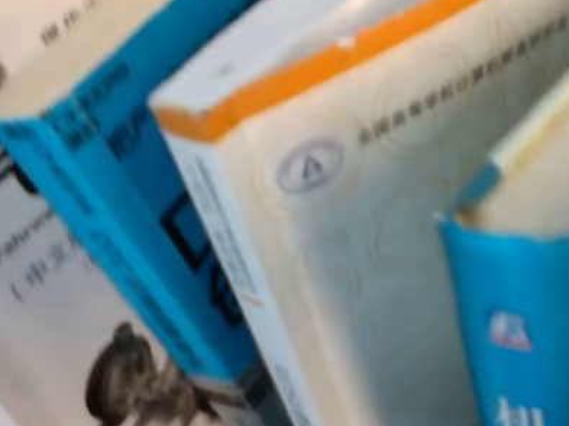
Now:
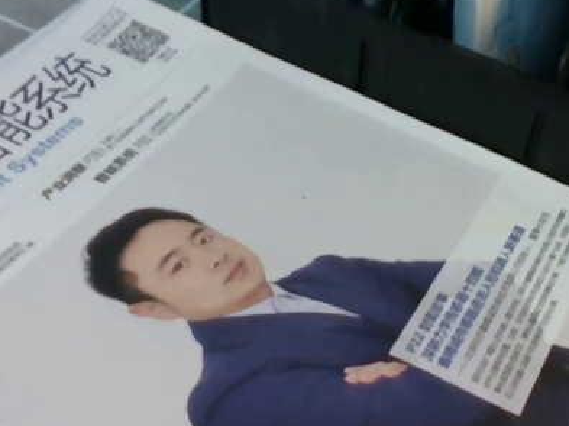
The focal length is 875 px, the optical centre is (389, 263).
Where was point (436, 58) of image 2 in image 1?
out of view
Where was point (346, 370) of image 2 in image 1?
out of view
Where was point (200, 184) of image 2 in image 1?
out of view
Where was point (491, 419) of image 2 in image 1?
out of view
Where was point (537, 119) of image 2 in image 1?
out of view
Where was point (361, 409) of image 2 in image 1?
out of view
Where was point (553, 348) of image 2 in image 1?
out of view
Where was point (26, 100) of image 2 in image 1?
out of view
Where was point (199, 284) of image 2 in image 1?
out of view
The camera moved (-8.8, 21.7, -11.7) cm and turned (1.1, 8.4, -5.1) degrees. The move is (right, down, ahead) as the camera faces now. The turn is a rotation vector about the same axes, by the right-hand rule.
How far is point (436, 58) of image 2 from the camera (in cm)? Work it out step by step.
Same point in image 1: out of view, so can't triangulate
Depth ≈ 36.2 cm
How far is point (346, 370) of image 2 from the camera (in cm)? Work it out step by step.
Same point in image 1: out of view, so can't triangulate
Depth ≈ 30.4 cm
